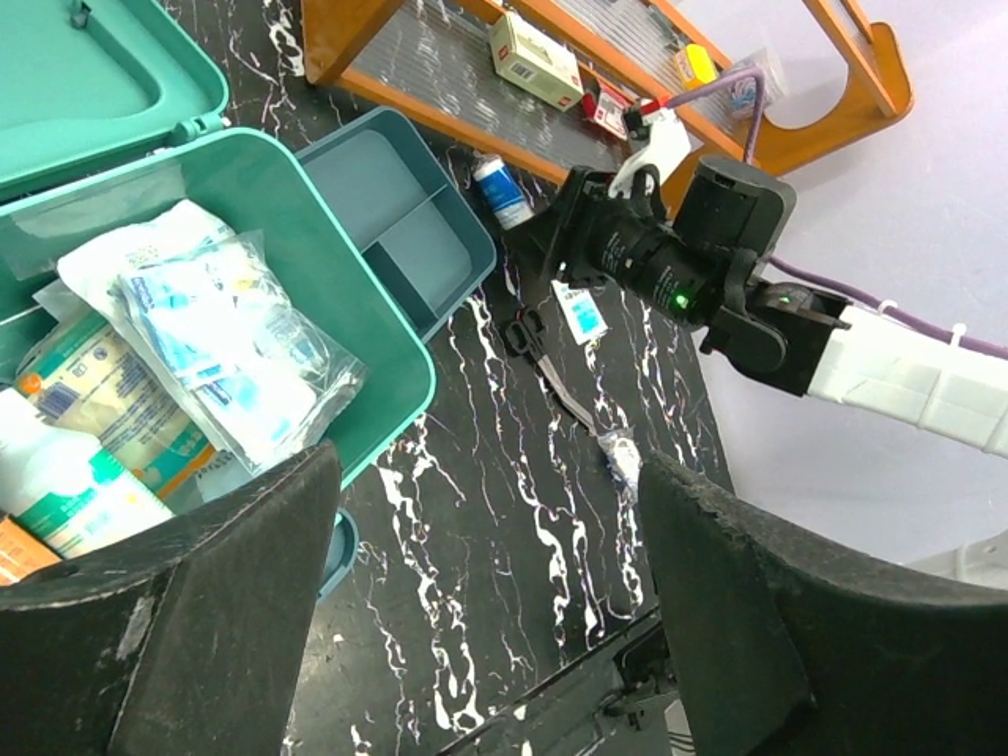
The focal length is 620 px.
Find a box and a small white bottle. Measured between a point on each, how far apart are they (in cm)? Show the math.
Box: pixel (533, 62), depth ≈ 63.9 cm
Small white bottle: pixel (68, 492), depth ≈ 26.1 cm
Offset across the image ≈ 44.1 cm
Depth offset = 63.9 - 26.1 = 37.8 cm
Total distance = sqrt(offset across the image^2 + depth offset^2) = sqrt(44.1^2 + 37.8^2) = 58.1 cm
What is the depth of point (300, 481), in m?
0.122
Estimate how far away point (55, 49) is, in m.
0.269
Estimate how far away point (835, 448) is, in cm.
75.3
